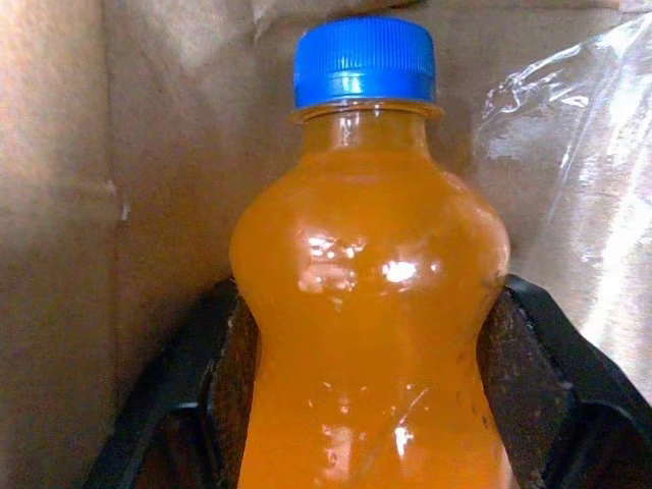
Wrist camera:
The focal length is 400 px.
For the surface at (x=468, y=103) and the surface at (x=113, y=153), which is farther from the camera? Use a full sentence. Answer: Between the surface at (x=468, y=103) and the surface at (x=113, y=153), the more distant from the lens is the surface at (x=468, y=103).
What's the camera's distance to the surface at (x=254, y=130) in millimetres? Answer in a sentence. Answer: The camera's distance to the surface at (x=254, y=130) comes out to 87 millimeters.
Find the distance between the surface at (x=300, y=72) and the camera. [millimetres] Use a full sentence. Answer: From the viewpoint of this photo, the surface at (x=300, y=72) is 77 millimeters away.
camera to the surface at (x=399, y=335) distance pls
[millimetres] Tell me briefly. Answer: The surface at (x=399, y=335) is at a depth of 73 millimeters.
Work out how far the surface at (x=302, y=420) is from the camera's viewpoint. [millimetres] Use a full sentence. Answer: The surface at (x=302, y=420) appears at a camera distance of 83 millimeters.
